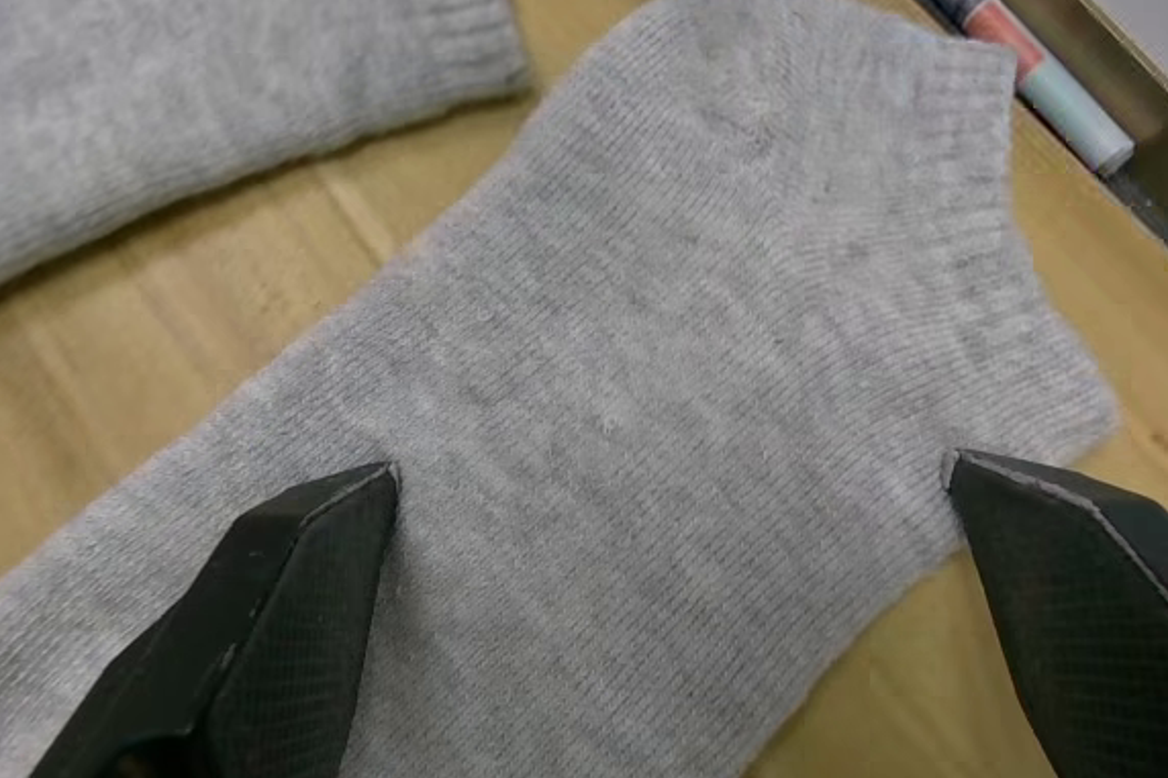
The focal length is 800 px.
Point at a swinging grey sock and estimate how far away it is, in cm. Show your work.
Position in the image: (670, 376)
Edges: (352, 303), (756, 750)
Span in pixels = sqrt((756 - 352)**2 + (750 - 303)**2) = 603 px
Real span ~ 7.8 cm
Distance from the camera = focal length * real span / span in pixels = 800 * 7.8 / 603 = 10.3 cm
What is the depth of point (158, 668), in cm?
6.0
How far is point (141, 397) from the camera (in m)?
0.11
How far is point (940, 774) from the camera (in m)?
0.10
